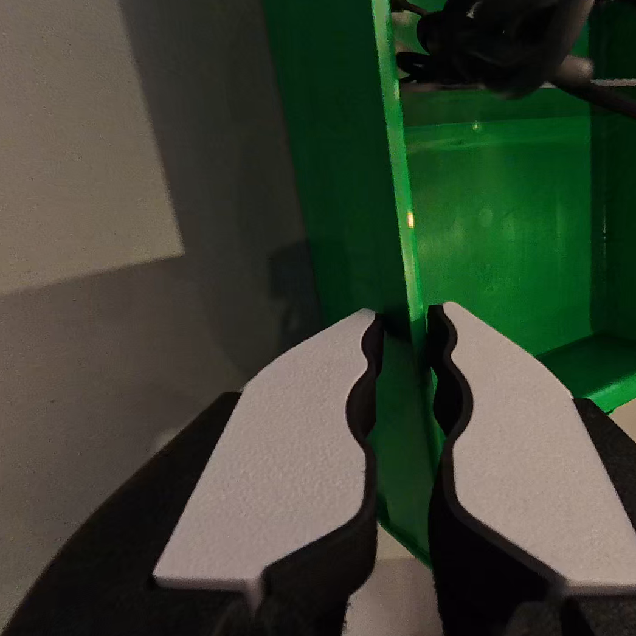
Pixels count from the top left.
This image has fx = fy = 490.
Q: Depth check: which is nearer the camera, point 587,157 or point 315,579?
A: point 315,579
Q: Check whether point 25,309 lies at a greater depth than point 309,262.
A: No.
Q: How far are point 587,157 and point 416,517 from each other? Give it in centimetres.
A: 21.9
